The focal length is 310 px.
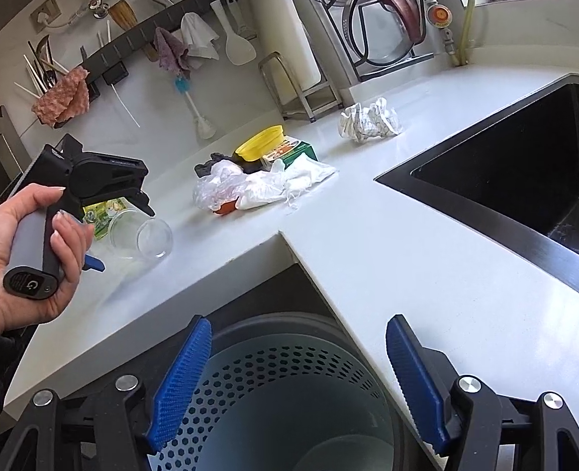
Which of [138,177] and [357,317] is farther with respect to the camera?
[138,177]

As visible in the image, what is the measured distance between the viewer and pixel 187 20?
574 millimetres

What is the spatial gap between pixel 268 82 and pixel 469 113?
56.6cm

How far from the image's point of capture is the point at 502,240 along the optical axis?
0.458ft

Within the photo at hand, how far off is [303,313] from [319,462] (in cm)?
27.2

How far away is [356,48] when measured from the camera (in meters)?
0.480

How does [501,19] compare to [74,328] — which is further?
[501,19]

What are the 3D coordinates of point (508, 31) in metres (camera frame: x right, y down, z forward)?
(0.433, -0.418, 0.399)

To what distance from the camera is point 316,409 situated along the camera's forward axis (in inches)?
13.16

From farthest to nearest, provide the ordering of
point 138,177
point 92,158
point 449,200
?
point 138,177 → point 92,158 → point 449,200

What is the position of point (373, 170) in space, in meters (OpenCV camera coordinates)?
(0.080, -0.062, 0.285)

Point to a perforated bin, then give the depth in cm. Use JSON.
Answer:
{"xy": [276, 434], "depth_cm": 34.7}

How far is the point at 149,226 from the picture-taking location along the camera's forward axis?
341 millimetres

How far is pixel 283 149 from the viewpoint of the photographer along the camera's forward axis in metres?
0.388

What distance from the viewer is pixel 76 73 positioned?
20.32 inches

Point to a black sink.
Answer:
[563, 187]

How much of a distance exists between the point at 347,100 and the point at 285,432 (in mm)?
597

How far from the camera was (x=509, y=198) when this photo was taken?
0.288m

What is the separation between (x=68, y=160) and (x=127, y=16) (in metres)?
0.616
